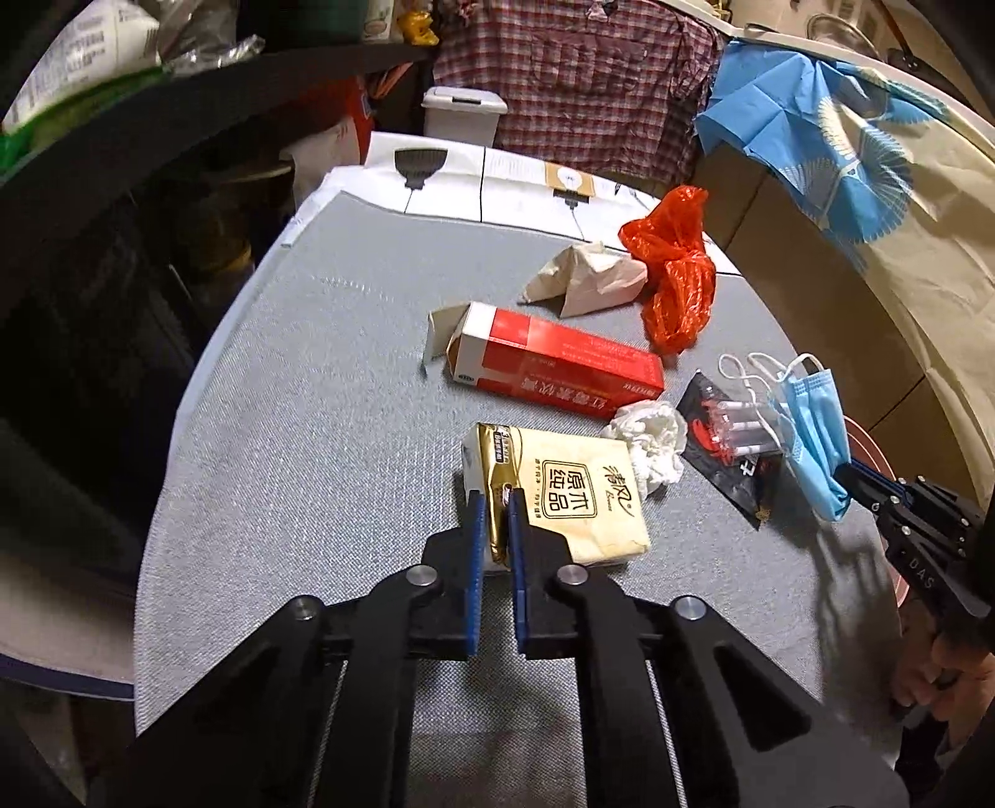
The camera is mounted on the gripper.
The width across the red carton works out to 42 mm.
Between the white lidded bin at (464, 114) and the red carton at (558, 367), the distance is 801 mm.
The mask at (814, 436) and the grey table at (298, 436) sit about 274 mm from each other.
